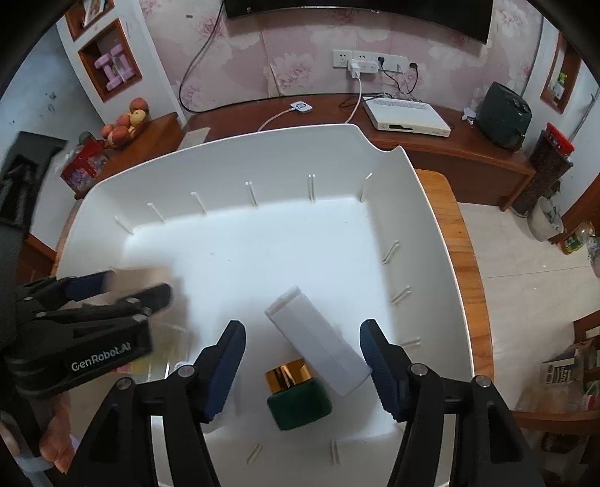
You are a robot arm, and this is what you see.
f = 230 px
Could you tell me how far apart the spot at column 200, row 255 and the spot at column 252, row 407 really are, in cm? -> 14.8 cm
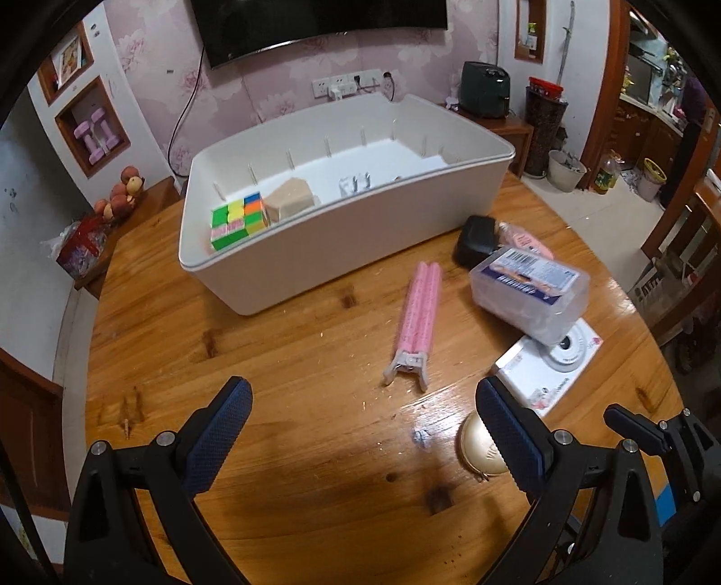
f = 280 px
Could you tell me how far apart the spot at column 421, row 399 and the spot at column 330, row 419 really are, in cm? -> 6.7 cm
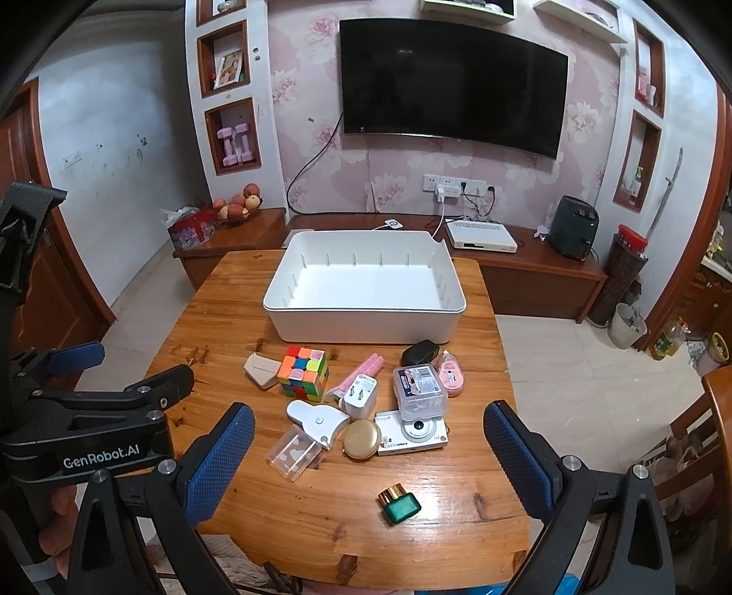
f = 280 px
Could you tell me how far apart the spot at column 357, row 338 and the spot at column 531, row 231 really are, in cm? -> 140.7 cm
